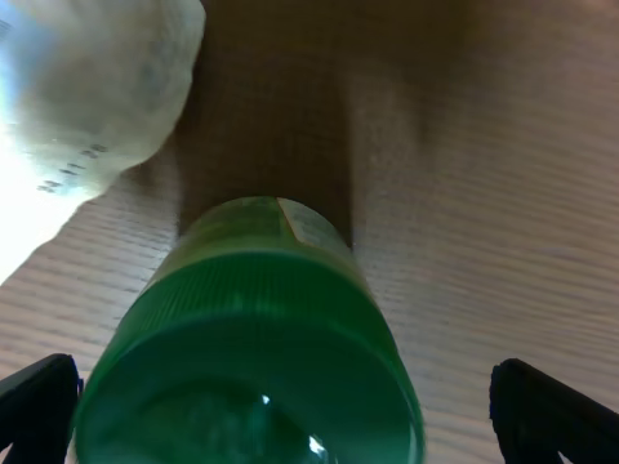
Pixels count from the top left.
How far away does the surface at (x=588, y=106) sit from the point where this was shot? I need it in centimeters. 14.8
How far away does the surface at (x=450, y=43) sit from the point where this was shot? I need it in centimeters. 13.8
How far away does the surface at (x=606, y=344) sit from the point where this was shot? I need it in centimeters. 17.8
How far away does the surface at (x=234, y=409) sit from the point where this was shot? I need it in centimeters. 7.3
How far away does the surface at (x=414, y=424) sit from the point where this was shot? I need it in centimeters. 7.6
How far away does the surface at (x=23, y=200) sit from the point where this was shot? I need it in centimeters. 11.8
